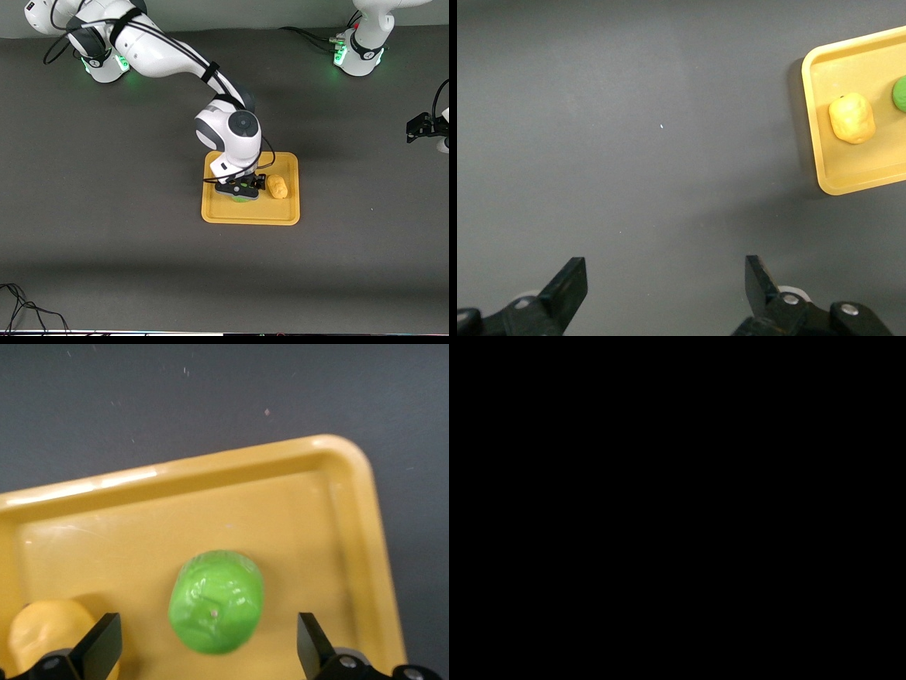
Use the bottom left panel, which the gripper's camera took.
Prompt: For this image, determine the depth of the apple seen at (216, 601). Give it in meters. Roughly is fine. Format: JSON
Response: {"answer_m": 0.19}

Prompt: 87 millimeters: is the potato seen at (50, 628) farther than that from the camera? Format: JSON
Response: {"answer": true}

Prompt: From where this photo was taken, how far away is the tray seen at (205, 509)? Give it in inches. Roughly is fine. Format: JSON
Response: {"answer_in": 10}

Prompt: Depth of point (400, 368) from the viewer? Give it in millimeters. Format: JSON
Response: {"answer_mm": 262}

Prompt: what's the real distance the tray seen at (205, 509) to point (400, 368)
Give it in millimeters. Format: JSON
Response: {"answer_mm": 209}

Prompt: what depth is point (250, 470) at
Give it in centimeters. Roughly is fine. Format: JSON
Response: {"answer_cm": 24}

